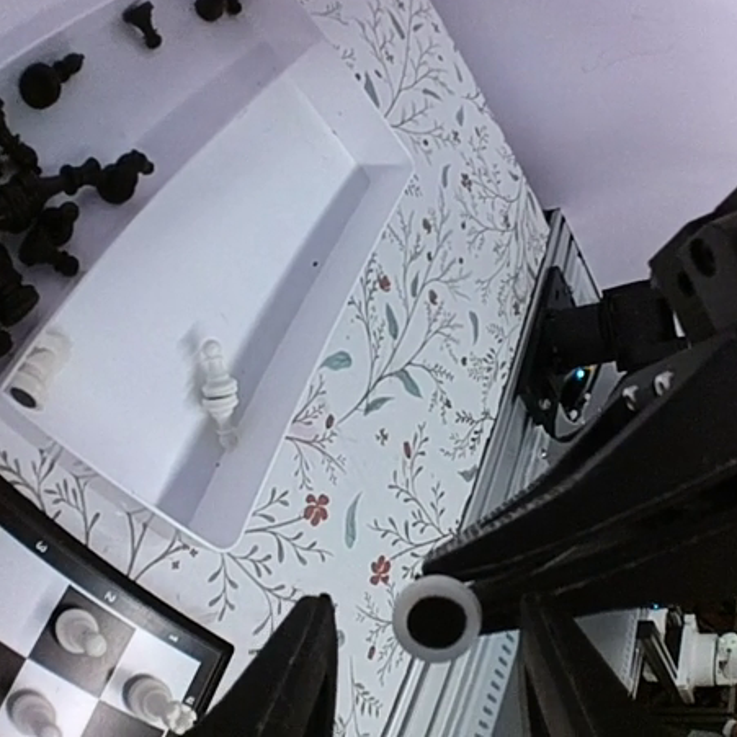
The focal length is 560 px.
Prompt: Determine whether the gripper is lined up with the white tray near (241, 247) to a tolerance of 50 millimetres. Reply YES or NO.
Response: NO

Prompt: I want to know how far the white plastic chessman near (77, 631) is from the camera. [mm] Number only.
Response: 143

Prompt: Would moving the gripper 500 millimetres in its pointing direction leave it still before the white tray near (241, 247)? Reply YES or NO.
Response: NO

Prompt: Shift needed to aim at the white plastic chessman near (77, 631), excluding any forward motion in mm? Number only. Use signs: + is right and up.
Response: -117, -63

